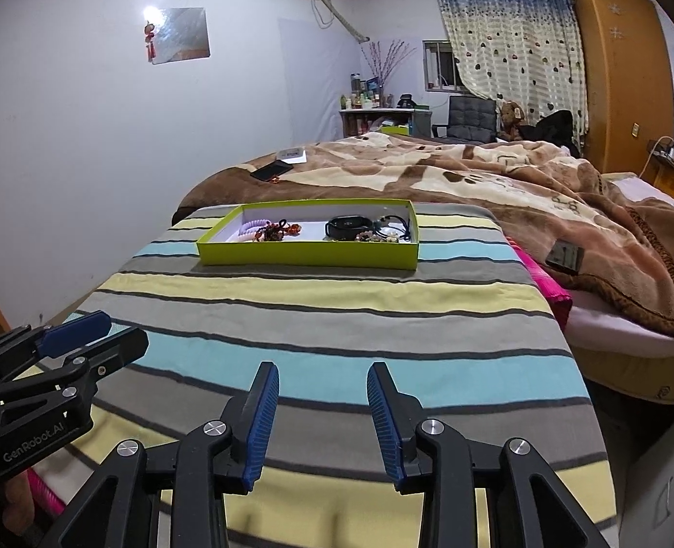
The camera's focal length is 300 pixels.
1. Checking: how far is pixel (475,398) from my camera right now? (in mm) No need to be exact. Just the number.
179
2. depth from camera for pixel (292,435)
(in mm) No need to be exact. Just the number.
167
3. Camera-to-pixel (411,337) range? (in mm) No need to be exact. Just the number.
239
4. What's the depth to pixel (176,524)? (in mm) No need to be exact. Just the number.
37
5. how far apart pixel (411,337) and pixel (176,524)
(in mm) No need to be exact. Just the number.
222
